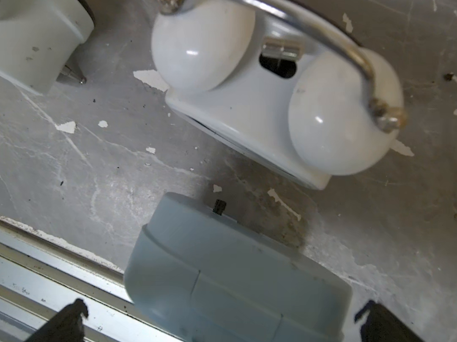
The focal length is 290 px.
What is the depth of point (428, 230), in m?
0.17
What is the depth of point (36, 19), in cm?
13.3
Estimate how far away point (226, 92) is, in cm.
9.3
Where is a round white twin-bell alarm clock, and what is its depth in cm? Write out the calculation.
Pixel: (273, 82)
Edge pixels: (158, 15), (390, 145)
Apparent span = sqrt((390 - 158)^2 + (145 - 15)^2) = 266 px
Physical span: about 7.7 cm
Distance = focal length * physical span / apparent span = 290 * 7.7 / 266 = 8.4 cm
